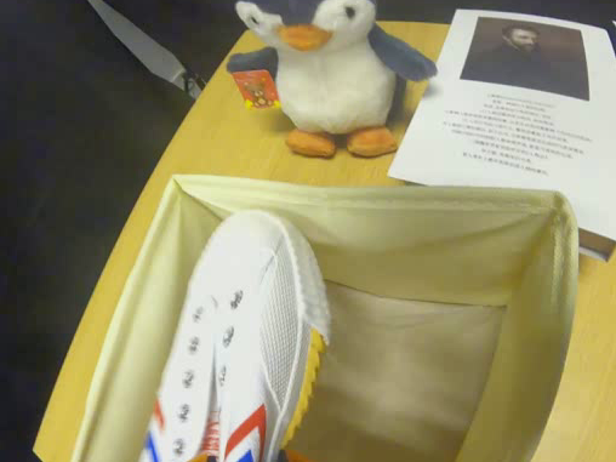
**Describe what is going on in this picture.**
A white shoe with red and blue stripes is over an open cream fabric box on a wooden surface, with a stuffed penguin and a book behind it.

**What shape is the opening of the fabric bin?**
Roughly rectangular

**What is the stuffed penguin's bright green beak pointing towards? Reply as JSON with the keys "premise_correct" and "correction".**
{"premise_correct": false, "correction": "The penguin's beak is orange, not green."}

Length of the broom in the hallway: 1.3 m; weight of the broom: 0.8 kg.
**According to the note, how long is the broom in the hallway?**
1.3 m

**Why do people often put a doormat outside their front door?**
It lets people wipe dirt and water off their shoes before going inside.

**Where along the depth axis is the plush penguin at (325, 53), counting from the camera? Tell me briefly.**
Approximately 28.7 cm.

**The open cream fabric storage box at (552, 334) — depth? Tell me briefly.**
Estimated at 13.1 cm.

